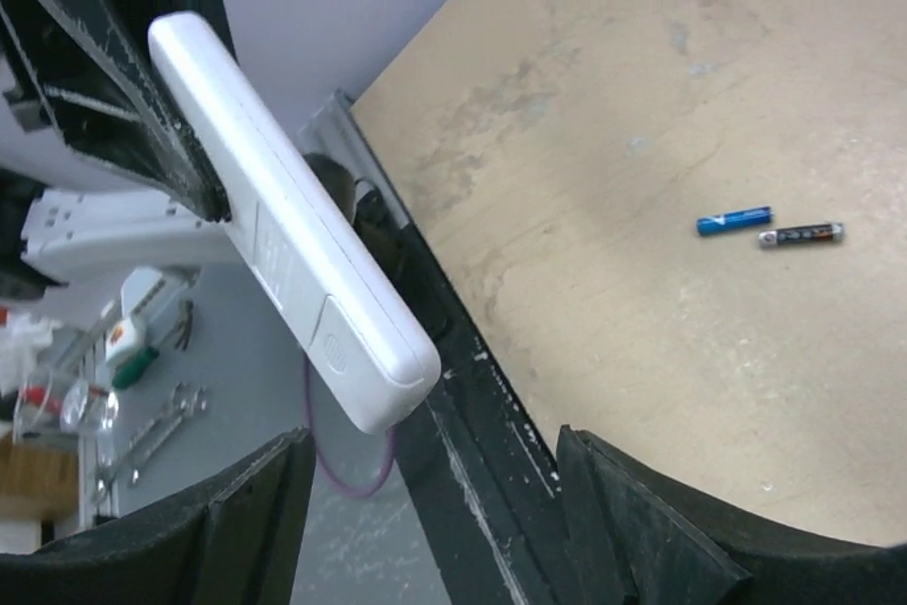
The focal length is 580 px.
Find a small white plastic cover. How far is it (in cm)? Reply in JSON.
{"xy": [361, 336], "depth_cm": 14.4}
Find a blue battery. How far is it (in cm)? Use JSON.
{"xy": [722, 223], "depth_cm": 35.9}
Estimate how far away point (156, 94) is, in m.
0.166
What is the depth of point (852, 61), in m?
0.353
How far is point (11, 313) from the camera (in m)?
1.109
